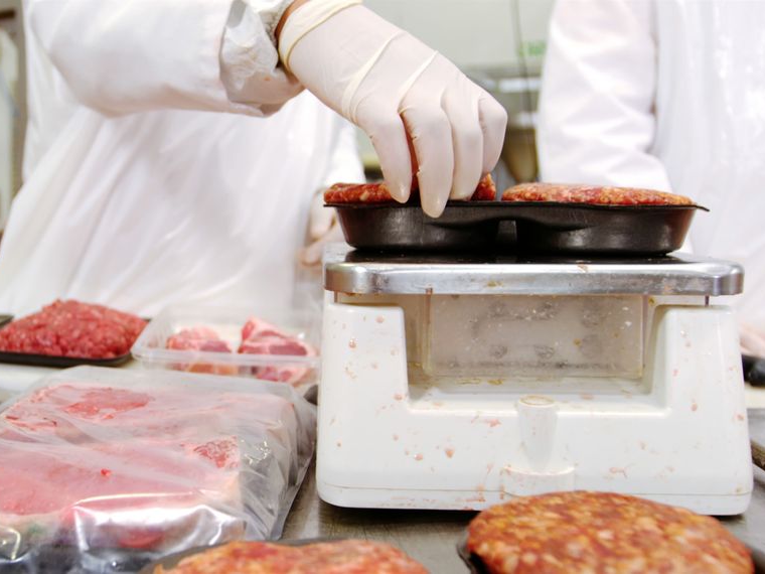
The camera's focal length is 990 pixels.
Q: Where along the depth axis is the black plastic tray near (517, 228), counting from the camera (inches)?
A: Roughly 26.8in.
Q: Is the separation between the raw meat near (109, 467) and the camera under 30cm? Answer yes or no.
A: No.
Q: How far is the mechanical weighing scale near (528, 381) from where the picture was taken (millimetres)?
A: Roughly 641mm.
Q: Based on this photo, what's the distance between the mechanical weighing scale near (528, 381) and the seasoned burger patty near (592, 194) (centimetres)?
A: Roughly 12.8cm.
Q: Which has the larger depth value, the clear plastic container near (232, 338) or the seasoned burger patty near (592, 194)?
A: The clear plastic container.
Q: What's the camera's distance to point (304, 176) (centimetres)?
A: Roughly 137.6cm.
